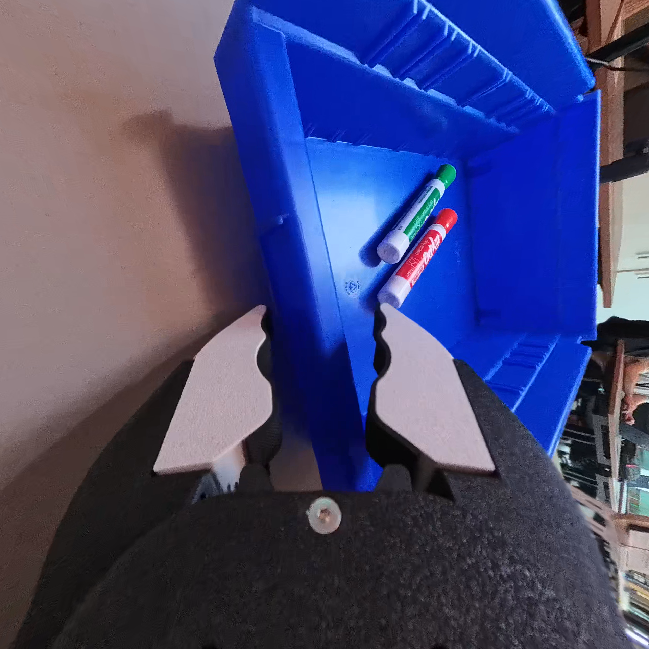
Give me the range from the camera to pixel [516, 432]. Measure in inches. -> That's 3 in.
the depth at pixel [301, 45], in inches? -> Maybe 4 in.
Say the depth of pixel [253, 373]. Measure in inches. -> Somewhere near 3 in.
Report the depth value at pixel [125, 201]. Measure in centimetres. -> 11 cm.
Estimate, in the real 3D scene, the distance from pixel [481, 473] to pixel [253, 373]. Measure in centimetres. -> That's roughly 6 cm.
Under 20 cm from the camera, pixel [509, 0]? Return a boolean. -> True
